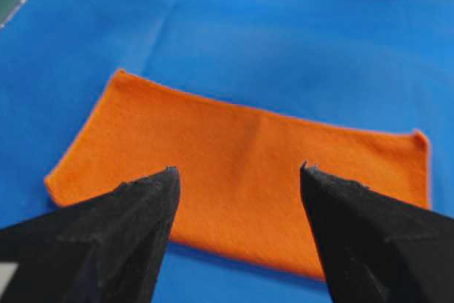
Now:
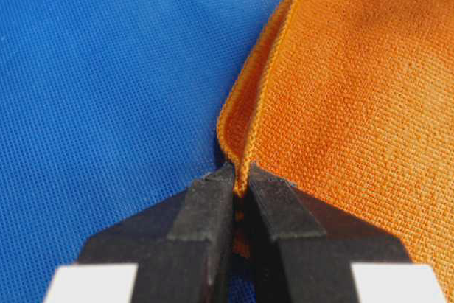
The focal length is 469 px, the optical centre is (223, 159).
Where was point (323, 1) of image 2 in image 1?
[97, 116]
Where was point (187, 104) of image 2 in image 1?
[36, 164]
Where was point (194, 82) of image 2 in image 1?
[39, 155]
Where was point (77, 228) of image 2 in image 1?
out of view
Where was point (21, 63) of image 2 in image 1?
out of view
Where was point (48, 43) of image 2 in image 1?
out of view
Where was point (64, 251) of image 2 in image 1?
out of view
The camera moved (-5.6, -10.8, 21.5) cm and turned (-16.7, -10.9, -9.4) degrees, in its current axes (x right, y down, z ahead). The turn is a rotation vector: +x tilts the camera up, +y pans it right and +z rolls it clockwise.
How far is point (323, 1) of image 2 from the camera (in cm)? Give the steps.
Same point in image 1: (97, 116)
Lens distortion: small
With the camera's turn undone = (97, 116) rotated by (16.7, 10.9, 9.4) degrees = (204, -40)
Parallax in x = 204 − 323 = -119 px
Pixels from centre = 204 − 223 = -19 px
Depth = (focal length × move right − pixels from centre × move ahead) ÷ parallax = (469 × (-5.6) − (-19) × 21.5) ÷ (-119) = (-2626.4 − (-408.5)) ÷ (-119) = -2217.9 ÷ (-119) = 18.6 cm
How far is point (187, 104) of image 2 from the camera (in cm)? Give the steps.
Same point in image 1: (36, 164)
Lens distortion: small
With the camera's turn undone = (36, 164) rotated by (16.7, 10.9, 9.4) degrees = (140, 4)
Parallax in y = 4 − 104 = -100 px
Pixels from centre = 4 − 159 = -155 px
Depth = (focal length × move down − pixels from centre × move ahead) ÷ parallax = (469 × (-10.8) − (-155) × 21.5) ÷ (-100) = (-5065.2 − (-3332.5)) ÷ (-100) = -1732.7 ÷ (-100) = 17.3 cm
